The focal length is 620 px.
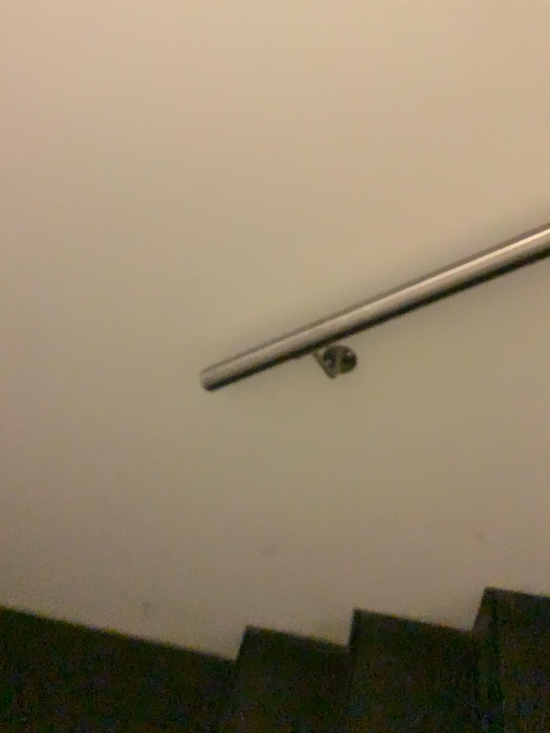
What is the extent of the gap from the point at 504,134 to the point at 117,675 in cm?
162

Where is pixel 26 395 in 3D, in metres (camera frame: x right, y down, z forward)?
(-0.51, 0.08, 1.28)

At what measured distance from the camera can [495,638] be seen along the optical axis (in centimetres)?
128

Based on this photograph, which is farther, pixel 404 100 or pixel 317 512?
pixel 317 512

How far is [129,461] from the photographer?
4.36 feet

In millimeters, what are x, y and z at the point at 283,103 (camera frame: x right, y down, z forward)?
(13, -349, 845)

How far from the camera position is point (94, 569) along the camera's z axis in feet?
5.26

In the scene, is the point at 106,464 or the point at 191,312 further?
the point at 106,464

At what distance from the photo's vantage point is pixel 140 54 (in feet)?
2.79

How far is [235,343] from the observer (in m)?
1.10

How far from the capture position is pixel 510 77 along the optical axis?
771 millimetres

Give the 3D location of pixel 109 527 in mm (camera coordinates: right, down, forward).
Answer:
(-394, 402, 1479)

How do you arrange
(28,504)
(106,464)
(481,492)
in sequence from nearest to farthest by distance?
(481,492)
(106,464)
(28,504)

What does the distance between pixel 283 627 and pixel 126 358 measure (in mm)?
843

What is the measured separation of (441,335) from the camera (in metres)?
1.00

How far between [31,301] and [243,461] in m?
0.51

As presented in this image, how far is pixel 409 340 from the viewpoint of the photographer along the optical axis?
102 cm

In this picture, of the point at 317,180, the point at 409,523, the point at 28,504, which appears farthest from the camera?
the point at 28,504

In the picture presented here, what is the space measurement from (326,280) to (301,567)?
730 millimetres

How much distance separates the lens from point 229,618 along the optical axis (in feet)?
5.25

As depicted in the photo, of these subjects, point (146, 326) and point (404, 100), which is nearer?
point (404, 100)

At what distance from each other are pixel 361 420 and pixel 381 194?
1.41 ft

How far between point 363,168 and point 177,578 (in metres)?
1.12
